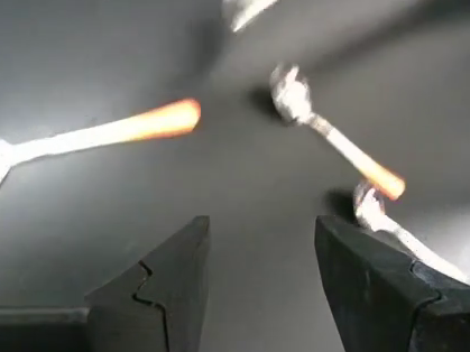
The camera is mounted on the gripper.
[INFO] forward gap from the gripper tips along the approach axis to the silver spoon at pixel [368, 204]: 7.1 in
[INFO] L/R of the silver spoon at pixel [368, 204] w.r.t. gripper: Right
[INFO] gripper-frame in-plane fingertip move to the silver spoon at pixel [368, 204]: Right: 4.1 in and down: 3.0 in
